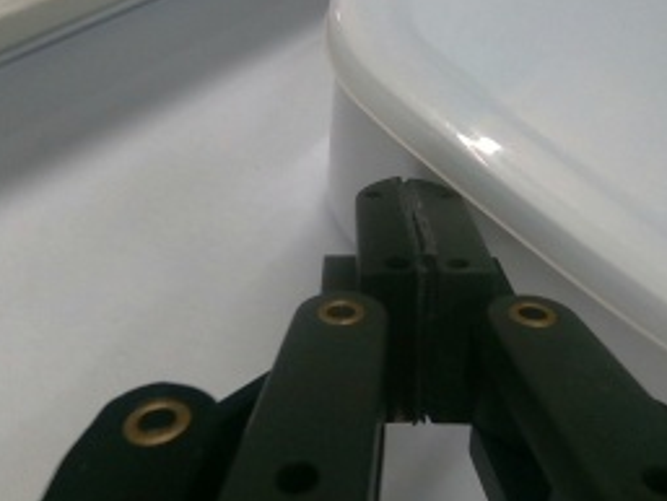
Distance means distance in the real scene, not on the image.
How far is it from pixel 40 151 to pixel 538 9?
0.137 metres

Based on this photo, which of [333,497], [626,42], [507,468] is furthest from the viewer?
[626,42]

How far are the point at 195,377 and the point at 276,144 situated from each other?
0.073 metres

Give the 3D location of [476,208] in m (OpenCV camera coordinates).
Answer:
(0.028, -0.008, 0.109)

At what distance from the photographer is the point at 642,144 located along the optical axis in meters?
0.105

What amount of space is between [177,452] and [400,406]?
3.8 centimetres

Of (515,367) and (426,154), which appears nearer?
(515,367)

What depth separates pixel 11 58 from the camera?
0.174m

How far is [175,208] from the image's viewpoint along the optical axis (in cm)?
15.5

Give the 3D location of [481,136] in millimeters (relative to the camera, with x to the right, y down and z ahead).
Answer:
(27, -21, 101)

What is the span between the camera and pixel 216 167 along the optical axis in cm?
16.4

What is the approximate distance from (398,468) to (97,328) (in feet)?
0.253

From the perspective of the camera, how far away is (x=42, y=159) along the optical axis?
160 millimetres

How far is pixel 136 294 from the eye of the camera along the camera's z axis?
0.142m

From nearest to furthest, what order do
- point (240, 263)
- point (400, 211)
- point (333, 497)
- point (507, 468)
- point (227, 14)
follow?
point (333, 497) < point (507, 468) < point (400, 211) < point (240, 263) < point (227, 14)

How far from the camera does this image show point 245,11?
19.9cm

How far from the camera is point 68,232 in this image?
149 millimetres

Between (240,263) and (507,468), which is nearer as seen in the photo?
(507,468)

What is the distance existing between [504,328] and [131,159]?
125 mm

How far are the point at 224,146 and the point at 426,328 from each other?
104mm

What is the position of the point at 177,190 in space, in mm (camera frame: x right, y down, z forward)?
(-43, -17, 158)

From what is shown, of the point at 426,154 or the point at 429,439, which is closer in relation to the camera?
the point at 426,154

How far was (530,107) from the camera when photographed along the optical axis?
0.110 m
